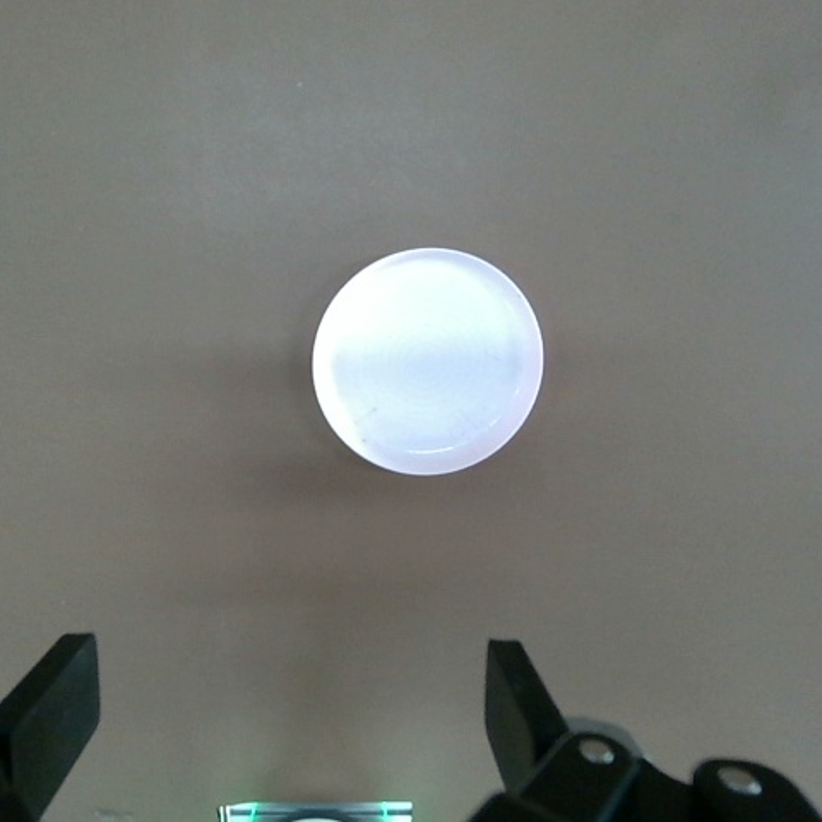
approach-axis distance from fingertips to the plate at 427,363 - 38.7 centimetres.
alignment offset from the gripper axis to the plate at 427,363 - Right: 8.4 centimetres / up: 5.6 centimetres.
